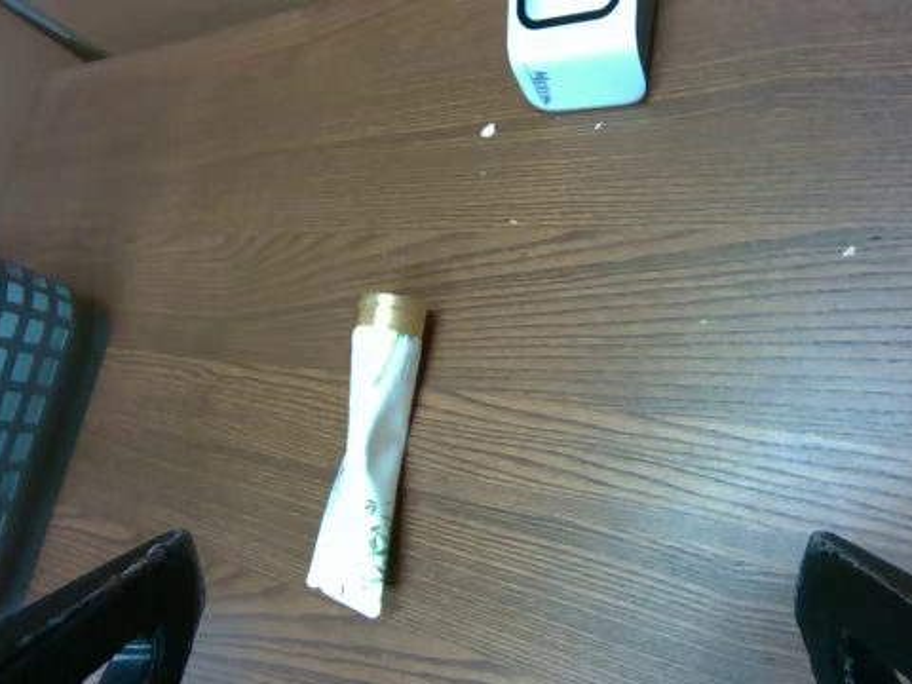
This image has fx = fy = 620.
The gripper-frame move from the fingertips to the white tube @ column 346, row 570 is 10.0 centimeters to the left, 23.6 centimeters down and 23.3 centimeters forward.
